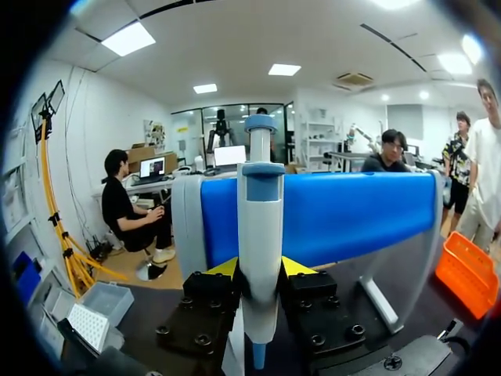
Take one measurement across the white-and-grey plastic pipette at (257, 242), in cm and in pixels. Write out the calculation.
Physical size ~ 2.4 cm
Edges: (239, 242), (282, 242)
Size in the image = 282 - 239 = 43 px
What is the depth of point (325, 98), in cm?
391.5
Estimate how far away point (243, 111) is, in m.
5.148
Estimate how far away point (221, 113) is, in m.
2.747
